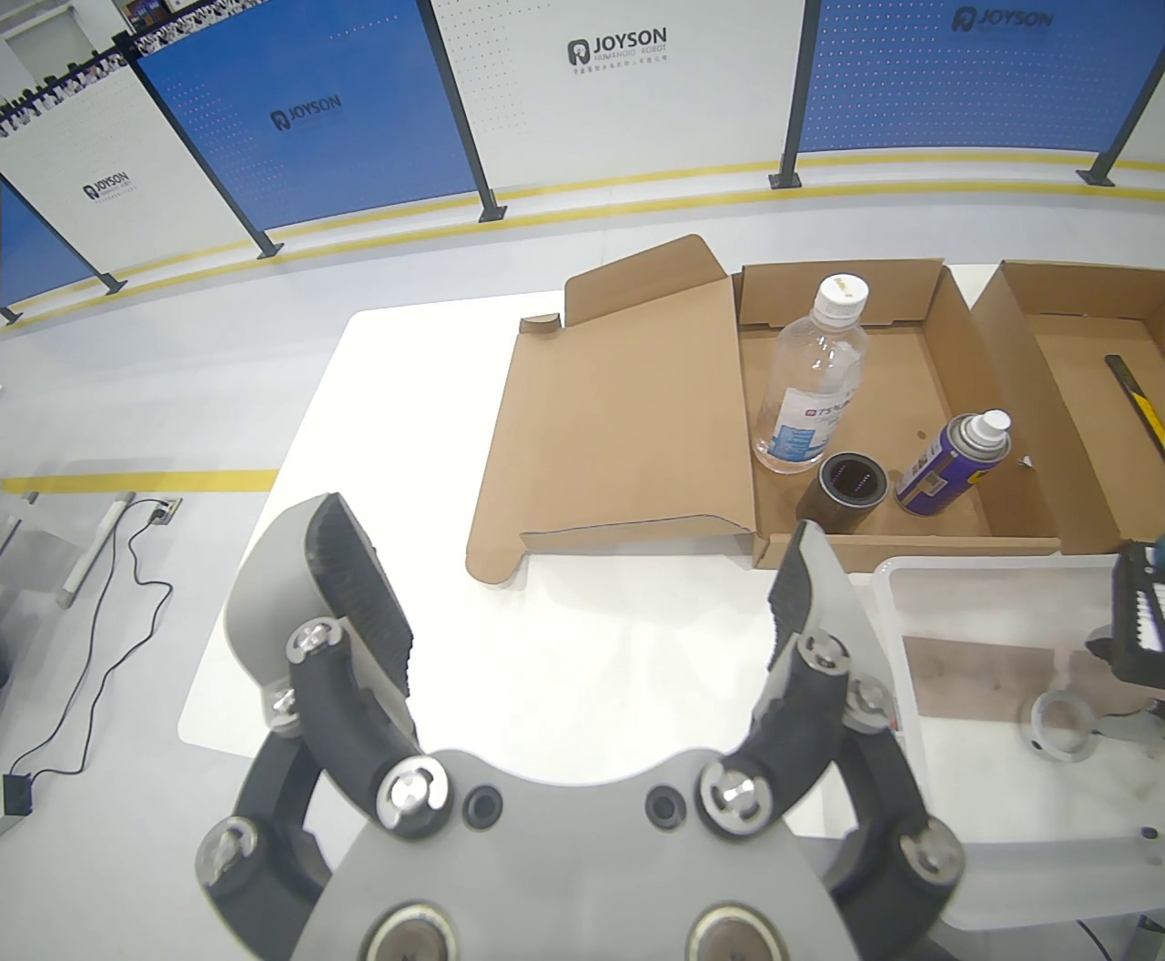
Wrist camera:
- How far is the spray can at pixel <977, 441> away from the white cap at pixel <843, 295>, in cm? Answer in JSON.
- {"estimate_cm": 14.6}
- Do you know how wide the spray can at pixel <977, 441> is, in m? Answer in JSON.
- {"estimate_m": 0.044}
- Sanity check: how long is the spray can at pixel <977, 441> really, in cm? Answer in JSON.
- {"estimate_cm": 11.0}
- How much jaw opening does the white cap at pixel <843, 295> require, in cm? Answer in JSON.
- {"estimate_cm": 2.9}
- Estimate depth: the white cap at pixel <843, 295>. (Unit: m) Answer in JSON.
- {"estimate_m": 0.271}
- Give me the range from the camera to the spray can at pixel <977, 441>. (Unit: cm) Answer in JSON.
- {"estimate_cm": 29.4}
